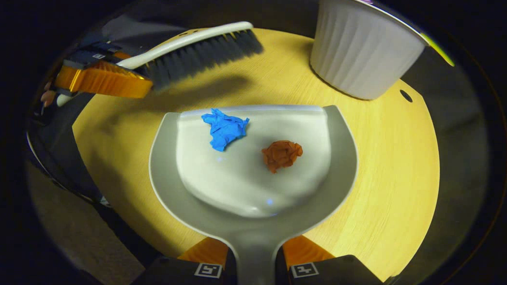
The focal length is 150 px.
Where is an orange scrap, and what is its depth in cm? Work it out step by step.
Pixel: (283, 151)
Edge pixels: (265, 162), (300, 145)
Span in the image = √((300 − 265)² + (162 − 145)²) = 39 px
Physical span ≈ 4.4 cm
Distance from the camera = focal length × physical span / span in the image = 150 × 4.4 / 39 = 16.9 cm
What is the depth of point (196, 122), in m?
0.184
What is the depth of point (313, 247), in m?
0.091
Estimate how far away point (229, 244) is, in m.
0.098
